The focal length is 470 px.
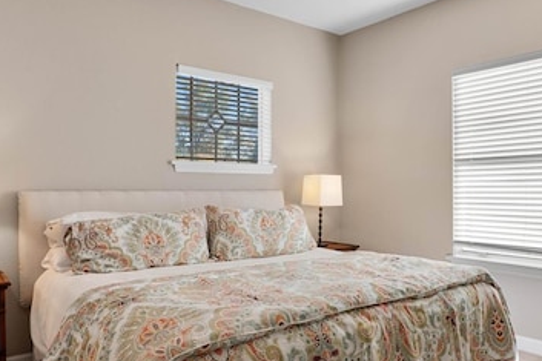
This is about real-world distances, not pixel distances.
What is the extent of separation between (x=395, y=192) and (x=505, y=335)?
2.04 meters

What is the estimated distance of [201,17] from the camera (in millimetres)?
4052

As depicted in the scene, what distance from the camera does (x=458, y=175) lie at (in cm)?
386

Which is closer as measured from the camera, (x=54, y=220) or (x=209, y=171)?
(x=54, y=220)

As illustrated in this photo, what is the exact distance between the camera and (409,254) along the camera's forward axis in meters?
4.21

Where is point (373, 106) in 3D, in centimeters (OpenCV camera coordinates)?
(103, -73, 460)

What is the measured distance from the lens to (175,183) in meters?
3.90

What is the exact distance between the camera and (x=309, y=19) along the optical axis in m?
4.59

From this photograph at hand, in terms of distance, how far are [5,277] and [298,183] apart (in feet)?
8.57

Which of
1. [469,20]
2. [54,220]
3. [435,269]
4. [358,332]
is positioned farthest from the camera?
[469,20]

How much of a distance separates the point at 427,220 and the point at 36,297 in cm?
306

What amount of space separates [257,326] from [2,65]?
2.63 meters

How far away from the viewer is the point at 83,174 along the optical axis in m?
3.47

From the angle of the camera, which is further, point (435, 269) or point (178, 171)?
point (178, 171)

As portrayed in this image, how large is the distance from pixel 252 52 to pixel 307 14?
0.66 metres

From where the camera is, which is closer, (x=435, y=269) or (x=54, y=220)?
(x=435, y=269)

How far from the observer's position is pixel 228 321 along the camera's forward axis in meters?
1.63

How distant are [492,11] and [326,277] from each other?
2646mm

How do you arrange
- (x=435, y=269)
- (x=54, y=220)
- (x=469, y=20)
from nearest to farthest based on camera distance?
(x=435, y=269) < (x=54, y=220) < (x=469, y=20)

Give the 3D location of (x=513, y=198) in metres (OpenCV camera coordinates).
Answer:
(1.87, 0.14, 3.47)

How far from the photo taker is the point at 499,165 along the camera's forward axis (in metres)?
3.56

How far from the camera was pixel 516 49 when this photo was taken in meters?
3.43

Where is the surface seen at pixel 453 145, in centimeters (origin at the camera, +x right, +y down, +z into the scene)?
(156, -30, 389)
